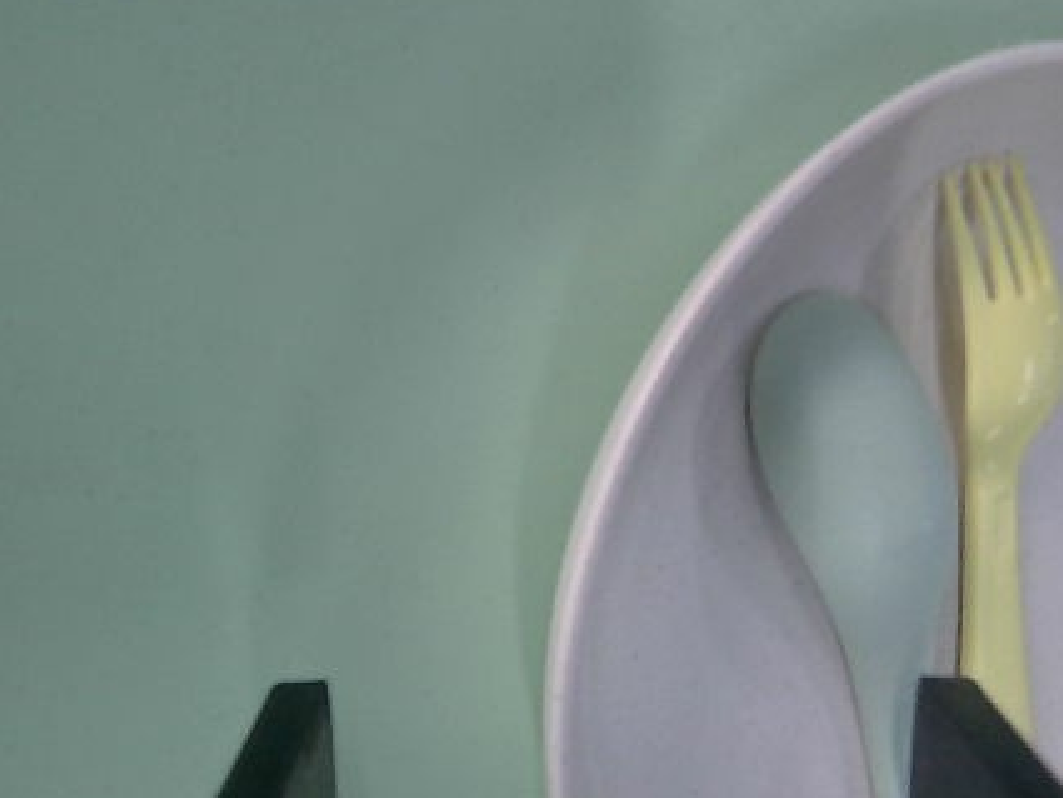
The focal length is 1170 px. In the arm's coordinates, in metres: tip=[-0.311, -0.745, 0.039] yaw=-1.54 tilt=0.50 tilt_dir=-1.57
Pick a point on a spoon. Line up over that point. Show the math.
Spoon: pixel (849, 434)
Going straight down, the gripper lands at: (561, 679)
Gap right in the image ~ 0.053 m
Gap up in the image ~ 0.031 m
Image right, in the arm's axes = (cos(yaw), sin(yaw)) = (cos(-1.54), sin(-1.54)) = (0.031, -1.000)
Image up, in the arm's axes = (-sin(yaw), cos(yaw)) = (1.000, 0.031)
Move = gap right * image right + gap up * image up = 0.053 * (0.031, -1.000) + 0.031 * (1.000, 0.031) = (0.033, -0.052) m
New position = tip + move = (-0.311, -0.745) + (0.033, -0.052) = (-0.278, -0.797) m
Distance to move = sqrt(0.033**2 + (-0.052)**2) = 0.062 m
Lined up before the move (within 0.02 m)? 0.062 >= 0.02, so no
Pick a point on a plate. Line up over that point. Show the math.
Plate: pixel (704, 764)
Going straight down, the gripper lands at: (561, 679)
Gap right in the image ~ 0.038 m
Gap up in the image ~ -0.031 m
Image right, in the arm's axes = (cos(yaw), sin(yaw)) = (cos(-1.54), sin(-1.54)) = (0.031, -1.000)
Image up, in the arm's axes = (-sin(yaw), cos(yaw)) = (1.000, 0.031)
Move = gap right * image right + gap up * image up = 0.038 * (0.031, -1.000) + (-0.031) * (1.000, 0.031) = (-0.030, -0.039) m
New position = tip + move = (-0.311, -0.745) + (-0.030, -0.039) = (-0.341, -0.784) m
Distance to move = sqrt((-0.030)**2 + (-0.039)**2) = 0.049 m
Lined up before the move (within 0.02 m)? 0.049 >= 0.02, so no
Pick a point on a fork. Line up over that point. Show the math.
Fork: pixel (1004, 338)
Going straight down, the gripper lands at: (561, 679)
Gap right in the image ~ 0.087 m
Gap up in the image ~ 0.044 m
Image right, in the arm's axes = (cos(yaw), sin(yaw)) = (cos(-1.54), sin(-1.54)) = (0.031, -1.000)
Image up, in the arm's axes = (-sin(yaw), cos(yaw)) = (1.000, 0.031)
Move = gap right * image right + gap up * image up = 0.087 * (0.031, -1.000) + 0.044 * (1.000, 0.031) = (0.047, -0.086) m
New position = tip + move = (-0.311, -0.745) + (0.047, -0.086) = (-0.264, -0.831) m
Distance to move = sqrt(0.047**2 + (-0.086)**2) = 0.098 m
Lined up before the move (within 0.02 m)? 0.098 >= 0.02, so no
